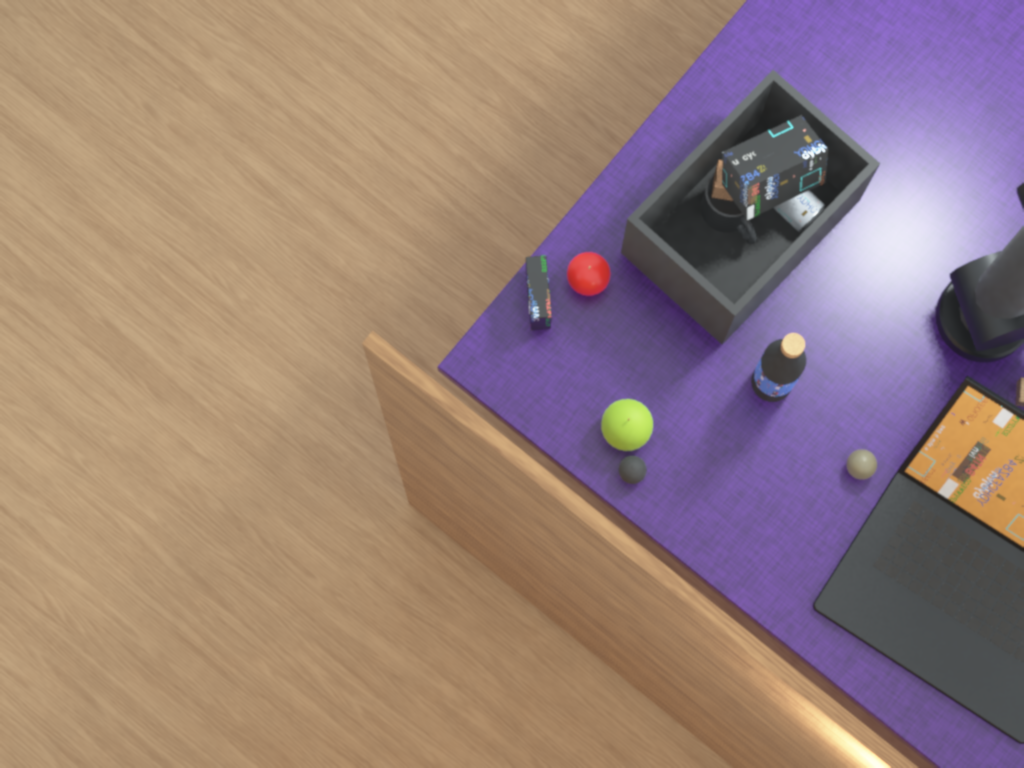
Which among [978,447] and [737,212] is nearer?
[978,447]

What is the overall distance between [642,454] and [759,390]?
7.44 inches

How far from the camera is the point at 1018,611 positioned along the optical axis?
2.89m

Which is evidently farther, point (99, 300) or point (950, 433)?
point (99, 300)

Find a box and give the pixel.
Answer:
(538, 293)

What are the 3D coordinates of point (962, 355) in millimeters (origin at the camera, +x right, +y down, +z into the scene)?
(646, -41, 2967)

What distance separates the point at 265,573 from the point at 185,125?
856mm

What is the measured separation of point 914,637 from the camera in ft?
9.45

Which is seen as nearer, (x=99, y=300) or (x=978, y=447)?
(x=978, y=447)

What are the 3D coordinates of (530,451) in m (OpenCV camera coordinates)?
(0.033, 0.122, 3.729)

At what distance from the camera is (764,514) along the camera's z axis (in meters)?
2.93

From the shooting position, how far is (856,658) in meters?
2.88

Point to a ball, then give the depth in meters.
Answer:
[861, 464], 2.902 meters

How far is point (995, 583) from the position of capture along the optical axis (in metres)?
2.90

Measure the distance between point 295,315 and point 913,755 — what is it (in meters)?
1.35

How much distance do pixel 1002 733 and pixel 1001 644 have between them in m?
0.12

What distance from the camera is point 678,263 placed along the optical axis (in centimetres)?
283.1

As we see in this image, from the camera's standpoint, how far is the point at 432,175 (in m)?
3.84

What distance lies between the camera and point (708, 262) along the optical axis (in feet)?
9.86
